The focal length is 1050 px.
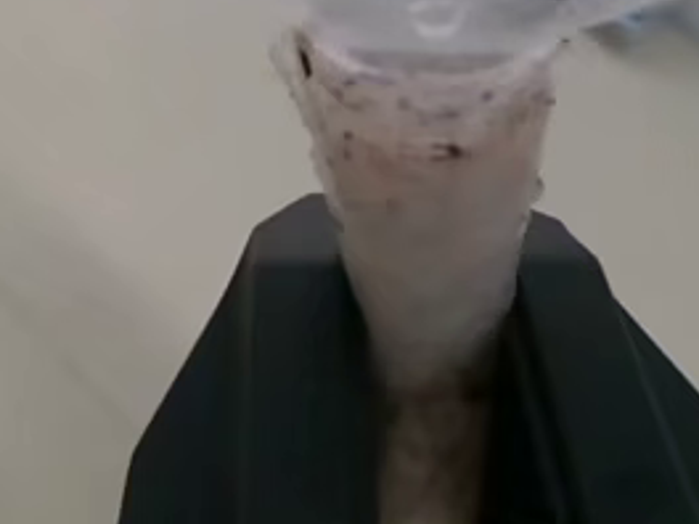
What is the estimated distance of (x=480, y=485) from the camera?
0.261 feet

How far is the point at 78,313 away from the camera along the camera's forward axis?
214mm

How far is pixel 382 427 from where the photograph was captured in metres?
0.075

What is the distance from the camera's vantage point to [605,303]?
0.075m

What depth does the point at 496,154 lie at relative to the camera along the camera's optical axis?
0.063 m

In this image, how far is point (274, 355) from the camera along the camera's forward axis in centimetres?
6.8

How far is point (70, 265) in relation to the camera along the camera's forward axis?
0.221m

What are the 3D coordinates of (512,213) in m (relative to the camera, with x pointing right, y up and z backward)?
(0.010, 0.003, -0.068)

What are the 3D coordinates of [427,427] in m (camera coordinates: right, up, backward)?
(0.005, -0.011, -0.076)

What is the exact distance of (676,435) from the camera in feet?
0.224

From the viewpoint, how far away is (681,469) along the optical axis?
0.066 metres

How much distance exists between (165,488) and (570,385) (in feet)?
0.085

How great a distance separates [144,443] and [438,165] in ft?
0.084

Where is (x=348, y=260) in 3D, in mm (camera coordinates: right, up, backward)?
(0, 0, -71)
